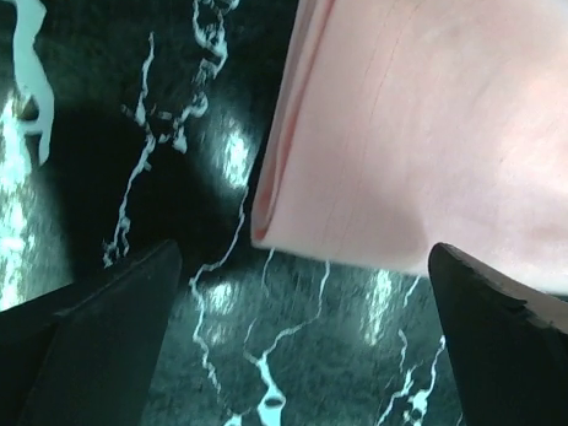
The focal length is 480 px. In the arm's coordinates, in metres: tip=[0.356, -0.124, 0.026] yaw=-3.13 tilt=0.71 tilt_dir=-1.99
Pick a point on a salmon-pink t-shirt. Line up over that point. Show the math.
Salmon-pink t-shirt: pixel (465, 107)
Where the gripper would land: (298, 256)
Error right in the image ≈ 0.065 m
Error up in the image ≈ 0.045 m
Image right, in the arm's axes = (cos(yaw), sin(yaw)) = (cos(-3.13), sin(-3.13)) = (-1.000, -0.012)
Image up, in the arm's axes = (-sin(yaw), cos(yaw)) = (0.012, -1.000)
Move = error right × image right + error up × image up = 0.065 × (-1.000, -0.012) + 0.045 × (0.012, -1.000) = (-0.064, -0.046) m
New position = tip + move = (0.356, -0.124) + (-0.064, -0.046) = (0.292, -0.170) m
Length of the move = √((-0.064)² + (-0.046)²) = 0.079 m
Lined up already (within 0.02 m)? 0.079 ≥ 0.02, so no
